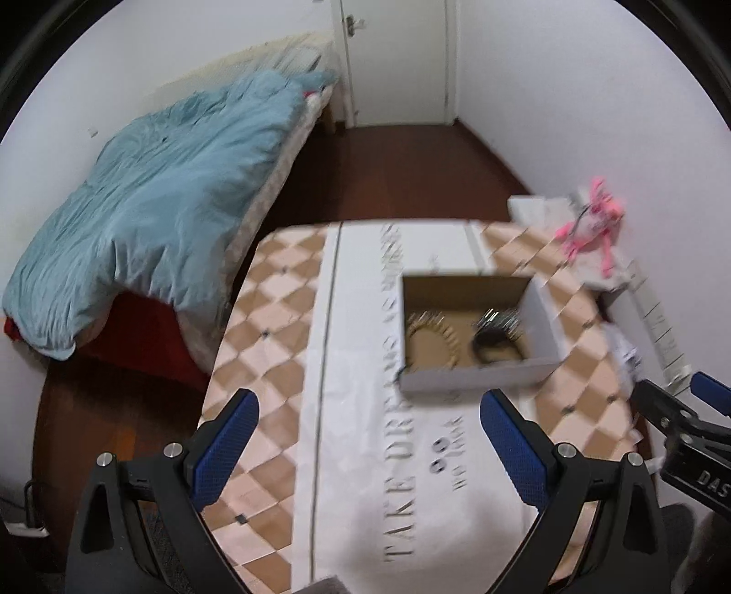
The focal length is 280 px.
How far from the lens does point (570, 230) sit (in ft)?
2.406

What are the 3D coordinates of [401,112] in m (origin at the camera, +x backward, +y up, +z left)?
(-1.925, 1.669, -0.293)

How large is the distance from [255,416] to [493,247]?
17.45 inches

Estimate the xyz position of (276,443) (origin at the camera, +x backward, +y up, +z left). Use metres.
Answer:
(-0.277, -0.148, 0.101)

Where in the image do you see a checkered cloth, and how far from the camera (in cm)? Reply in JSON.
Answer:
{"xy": [270, 320], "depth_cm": 37.6}

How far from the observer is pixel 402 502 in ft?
0.766

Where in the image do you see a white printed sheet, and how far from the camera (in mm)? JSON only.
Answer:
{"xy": [361, 457], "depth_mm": 266}

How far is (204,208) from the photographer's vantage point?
15.36 inches

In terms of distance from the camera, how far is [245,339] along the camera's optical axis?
0.361m

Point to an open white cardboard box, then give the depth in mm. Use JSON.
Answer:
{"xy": [475, 377], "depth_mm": 262}

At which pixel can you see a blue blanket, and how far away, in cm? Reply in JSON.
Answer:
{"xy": [151, 192], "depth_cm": 35.0}

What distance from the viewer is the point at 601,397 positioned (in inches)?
10.35

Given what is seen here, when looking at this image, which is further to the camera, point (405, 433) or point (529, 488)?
point (405, 433)

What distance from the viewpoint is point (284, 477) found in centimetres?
25.4

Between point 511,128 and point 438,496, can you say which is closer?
point 438,496

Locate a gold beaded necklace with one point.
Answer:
(432, 336)

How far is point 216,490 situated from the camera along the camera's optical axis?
66 millimetres

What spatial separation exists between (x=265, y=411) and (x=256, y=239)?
1060 mm

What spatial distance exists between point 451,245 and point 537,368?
0.257m

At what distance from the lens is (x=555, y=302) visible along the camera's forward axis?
1.171 ft

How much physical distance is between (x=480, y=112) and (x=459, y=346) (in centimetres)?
194.0
